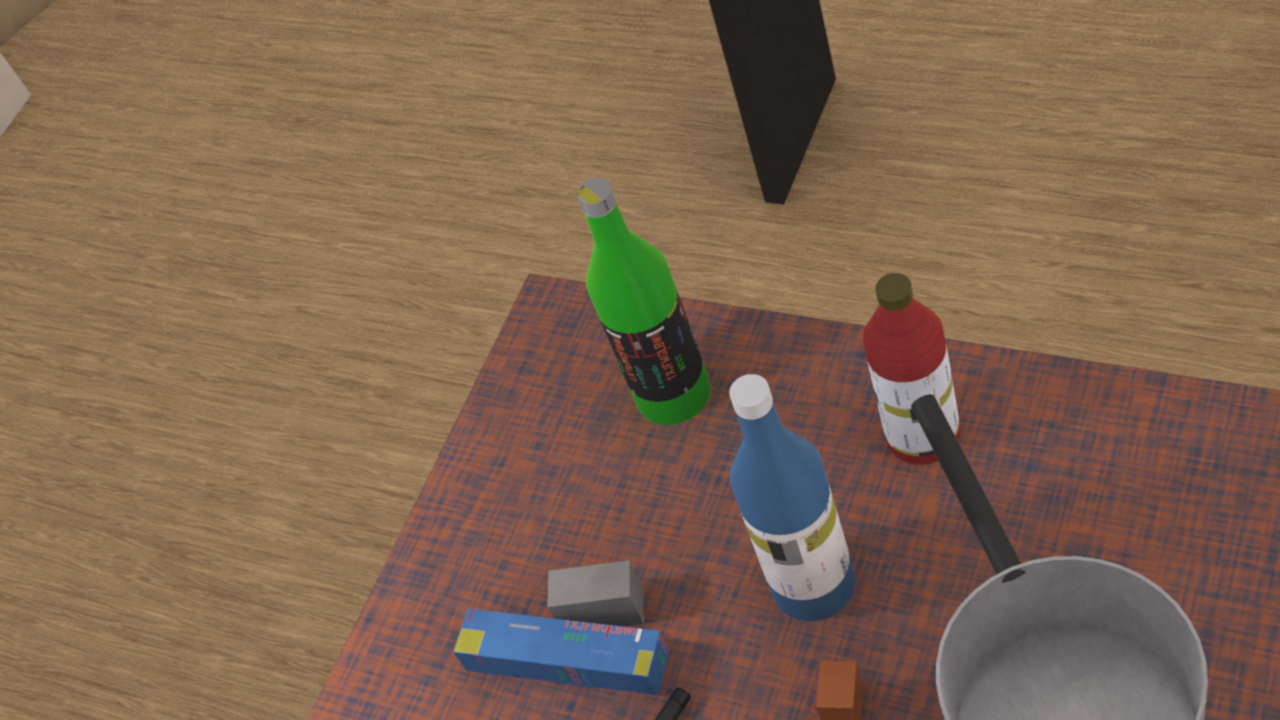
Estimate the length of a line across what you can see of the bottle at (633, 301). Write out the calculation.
Real size ≈ 7.4 cm
Endpoints: (598, 315), (675, 285)
Apparent size = √((675 - 598)² + (315 - 285)²) = 83 px
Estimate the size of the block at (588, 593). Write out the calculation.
Real size ≈ 8.4 cm
Endpoints: (548, 593), (643, 593)
Apparent size = 643 - 548 = 95 px
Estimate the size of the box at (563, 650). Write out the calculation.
Real size ≈ 19.0 cm
Endpoints: (458, 637), (665, 664)
Apparent size = √((665 - 458)² + (664 - 637)²) = 209 px
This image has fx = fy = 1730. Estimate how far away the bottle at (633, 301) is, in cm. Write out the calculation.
Distance = focal length × real size / apparent size = 1730 × 7.4 / 83 = 154.2 cm
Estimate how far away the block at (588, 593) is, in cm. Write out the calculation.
Distance = focal length × real size / apparent size = 1730 × 8.4 / 95 = 153.0 cm
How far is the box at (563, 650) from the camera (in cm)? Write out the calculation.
Distance = focal length × real size / apparent size = 1730 × 19.0 / 209 = 157.3 cm
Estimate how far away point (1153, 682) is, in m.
1.41
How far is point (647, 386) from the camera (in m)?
1.63
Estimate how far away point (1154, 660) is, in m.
1.42
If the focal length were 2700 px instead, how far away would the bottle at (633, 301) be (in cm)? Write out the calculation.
Distance = focal length × real size / apparent size = 2700 × 7.4 / 83 = 240.7 cm
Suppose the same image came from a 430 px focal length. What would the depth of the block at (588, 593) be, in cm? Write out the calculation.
Distance = focal length × real size / apparent size = 430 × 8.4 / 95 = 38.0 cm
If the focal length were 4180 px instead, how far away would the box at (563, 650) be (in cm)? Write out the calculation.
Distance = focal length × real size / apparent size = 4180 × 19.0 / 209 = 380.0 cm
